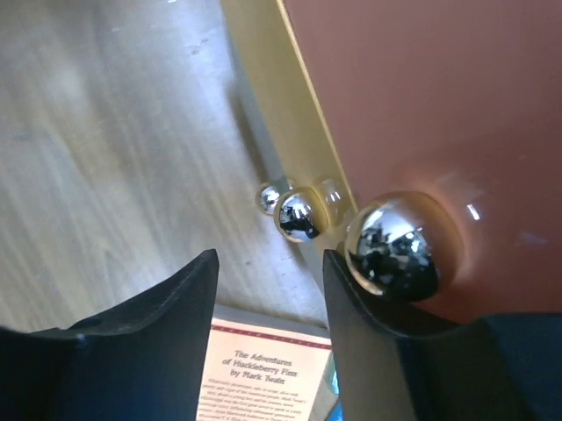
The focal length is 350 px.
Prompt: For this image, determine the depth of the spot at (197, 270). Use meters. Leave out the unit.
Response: 0.118

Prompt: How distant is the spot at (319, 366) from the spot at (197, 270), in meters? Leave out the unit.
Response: 0.205

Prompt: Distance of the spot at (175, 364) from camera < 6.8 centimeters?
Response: no

